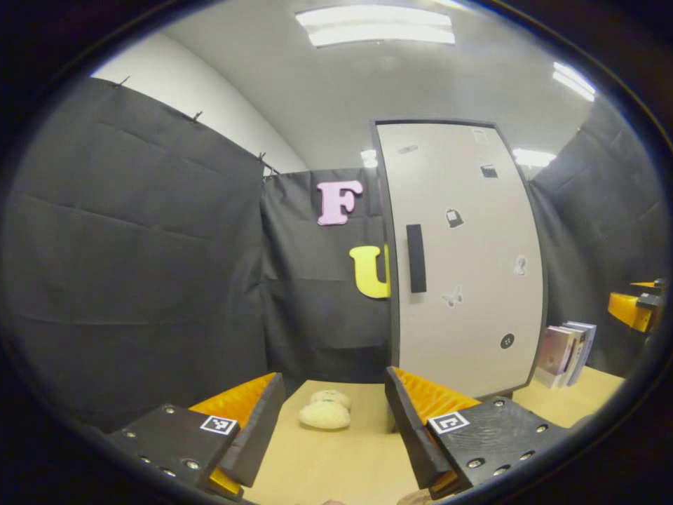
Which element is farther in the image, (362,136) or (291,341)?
(362,136)

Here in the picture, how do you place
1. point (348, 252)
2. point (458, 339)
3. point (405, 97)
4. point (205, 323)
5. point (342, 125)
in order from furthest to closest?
point (342, 125) → point (405, 97) → point (348, 252) → point (205, 323) → point (458, 339)

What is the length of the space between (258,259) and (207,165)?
695 millimetres

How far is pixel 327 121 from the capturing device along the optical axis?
254.8 centimetres

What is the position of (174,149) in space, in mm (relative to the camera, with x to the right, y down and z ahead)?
(-774, -572, 765)

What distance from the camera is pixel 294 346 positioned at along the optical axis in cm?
109.6

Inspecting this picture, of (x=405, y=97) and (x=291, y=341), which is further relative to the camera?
(x=405, y=97)

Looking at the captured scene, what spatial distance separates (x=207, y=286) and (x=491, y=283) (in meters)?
1.05

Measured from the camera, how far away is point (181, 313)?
0.73m

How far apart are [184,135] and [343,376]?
5.512ft

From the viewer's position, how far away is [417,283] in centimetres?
41.6

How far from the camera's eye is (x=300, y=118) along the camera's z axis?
96.49 inches

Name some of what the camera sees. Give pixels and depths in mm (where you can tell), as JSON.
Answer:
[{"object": "tall pale cabinet", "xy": [468, 260], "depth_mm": 431}, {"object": "dark vertical handle", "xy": [415, 257], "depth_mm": 425}, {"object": "table", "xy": [336, 470]}]

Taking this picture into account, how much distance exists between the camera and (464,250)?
436mm

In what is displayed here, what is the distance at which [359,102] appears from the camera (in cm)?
212.4

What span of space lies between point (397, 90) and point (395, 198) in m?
2.44

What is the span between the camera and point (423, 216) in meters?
0.47

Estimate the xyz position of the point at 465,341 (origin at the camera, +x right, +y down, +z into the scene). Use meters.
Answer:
(0.288, 0.222, 0.399)
